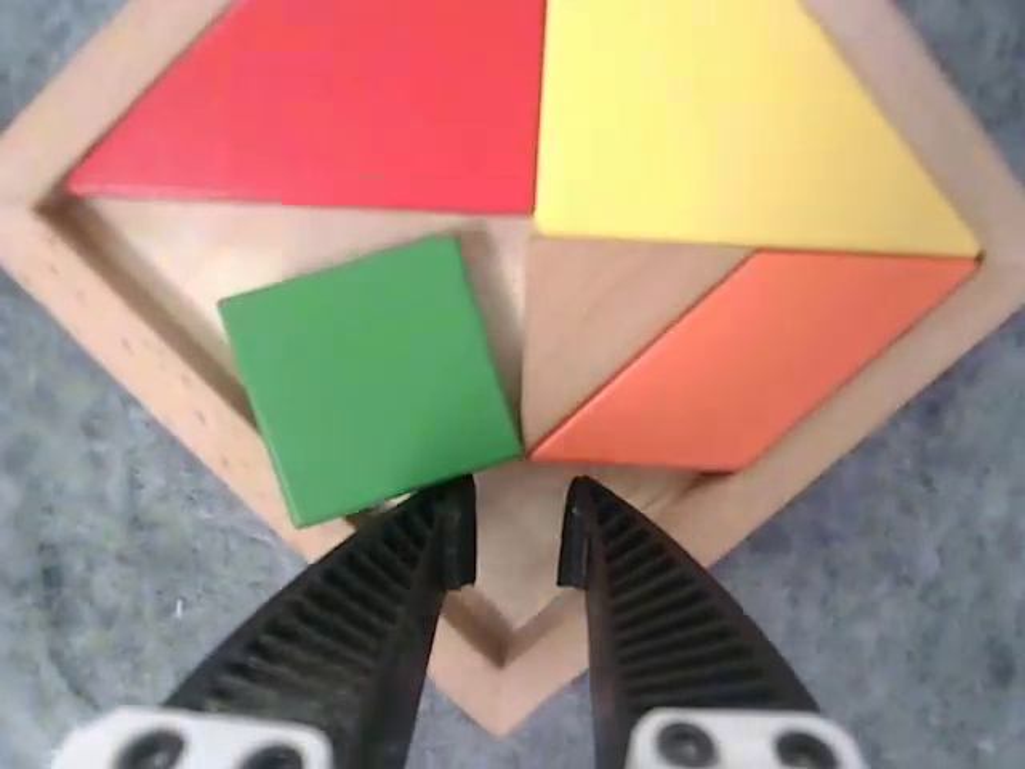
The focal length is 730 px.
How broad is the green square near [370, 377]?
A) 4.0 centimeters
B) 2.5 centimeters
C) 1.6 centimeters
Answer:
A
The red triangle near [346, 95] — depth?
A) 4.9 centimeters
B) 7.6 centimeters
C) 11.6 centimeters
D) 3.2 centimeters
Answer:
C
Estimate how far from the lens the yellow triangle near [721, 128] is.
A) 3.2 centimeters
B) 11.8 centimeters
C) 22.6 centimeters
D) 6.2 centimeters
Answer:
B
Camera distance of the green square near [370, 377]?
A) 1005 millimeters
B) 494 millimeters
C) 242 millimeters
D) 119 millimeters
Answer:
D
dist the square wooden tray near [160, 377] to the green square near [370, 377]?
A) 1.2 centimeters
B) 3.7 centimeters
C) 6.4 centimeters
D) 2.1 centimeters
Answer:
B
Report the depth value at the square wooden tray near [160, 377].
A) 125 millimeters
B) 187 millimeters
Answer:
A
